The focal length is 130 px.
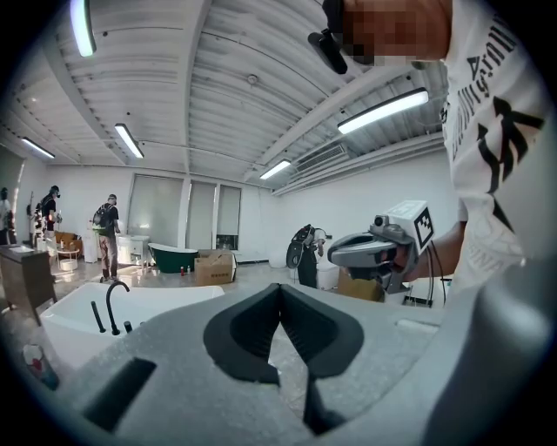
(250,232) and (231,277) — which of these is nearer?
(231,277)

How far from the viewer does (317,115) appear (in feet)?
4.903

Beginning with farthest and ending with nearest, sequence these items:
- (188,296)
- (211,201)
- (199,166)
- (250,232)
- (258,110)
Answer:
(250,232), (211,201), (199,166), (258,110), (188,296)

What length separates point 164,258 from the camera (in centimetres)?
251.6

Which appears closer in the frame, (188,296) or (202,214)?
(188,296)

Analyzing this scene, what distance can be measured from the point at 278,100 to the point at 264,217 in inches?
150.27

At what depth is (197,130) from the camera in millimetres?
1926

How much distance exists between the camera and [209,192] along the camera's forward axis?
154.53 inches

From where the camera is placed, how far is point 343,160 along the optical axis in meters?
2.490

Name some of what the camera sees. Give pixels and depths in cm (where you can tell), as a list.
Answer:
- black faucet [108,295]
- white bathtub [165,297]: 89.5 cm

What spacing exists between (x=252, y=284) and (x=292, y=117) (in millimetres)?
3282

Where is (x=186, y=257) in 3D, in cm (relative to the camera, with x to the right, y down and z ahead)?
(-228.4, 92.9, 282.3)

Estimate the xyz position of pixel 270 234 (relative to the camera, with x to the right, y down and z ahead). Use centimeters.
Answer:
(-31.2, 55.6, 497.2)

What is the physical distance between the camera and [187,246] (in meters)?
3.498

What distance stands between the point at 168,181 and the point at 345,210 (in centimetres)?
504.4

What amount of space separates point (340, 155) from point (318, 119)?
1.026m

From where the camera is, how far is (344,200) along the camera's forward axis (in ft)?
9.902

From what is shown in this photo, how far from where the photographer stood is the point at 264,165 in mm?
3041
